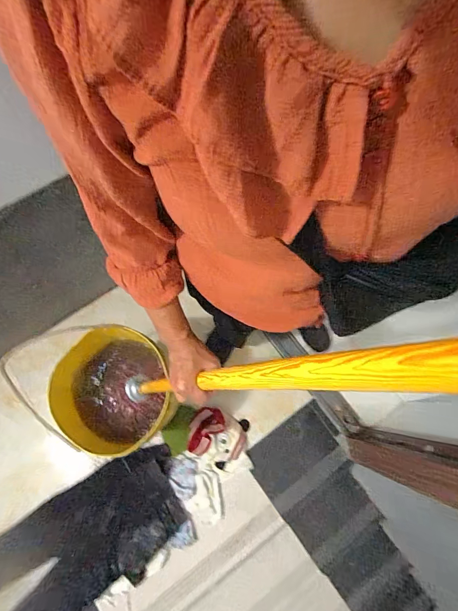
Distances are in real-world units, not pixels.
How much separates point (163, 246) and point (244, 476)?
0.901m

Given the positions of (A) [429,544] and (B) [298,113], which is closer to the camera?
(B) [298,113]

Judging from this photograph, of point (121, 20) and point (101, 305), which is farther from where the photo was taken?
point (101, 305)

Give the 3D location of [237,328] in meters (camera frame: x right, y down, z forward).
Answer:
(0.028, 0.077, 1.062)

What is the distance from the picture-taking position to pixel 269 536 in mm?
1063

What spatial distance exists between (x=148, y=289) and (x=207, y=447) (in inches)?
31.41

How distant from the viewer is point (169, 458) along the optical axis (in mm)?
1065

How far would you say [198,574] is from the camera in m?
1.002

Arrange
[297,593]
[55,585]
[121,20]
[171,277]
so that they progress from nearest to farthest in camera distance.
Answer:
[121,20] → [171,277] → [55,585] → [297,593]

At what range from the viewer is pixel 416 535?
59.16 inches

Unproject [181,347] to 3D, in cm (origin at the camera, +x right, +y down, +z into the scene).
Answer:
(-7.0, 6.2, 47.6)

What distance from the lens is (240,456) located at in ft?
3.492

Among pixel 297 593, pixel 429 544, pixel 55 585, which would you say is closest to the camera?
pixel 55 585

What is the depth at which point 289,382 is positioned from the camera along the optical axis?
268mm

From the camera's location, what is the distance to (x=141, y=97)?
0.168m

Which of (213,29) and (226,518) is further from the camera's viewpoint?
(226,518)

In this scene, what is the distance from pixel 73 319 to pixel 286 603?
127.9 cm

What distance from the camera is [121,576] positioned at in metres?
0.969

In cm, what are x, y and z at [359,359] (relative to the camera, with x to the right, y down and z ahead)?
(8.3, 3.5, 20.7)

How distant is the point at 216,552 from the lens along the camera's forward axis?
3.339 feet

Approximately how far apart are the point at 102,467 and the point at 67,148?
106.1 cm

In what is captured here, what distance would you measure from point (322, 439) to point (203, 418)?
415 mm

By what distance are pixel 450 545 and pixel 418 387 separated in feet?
5.999
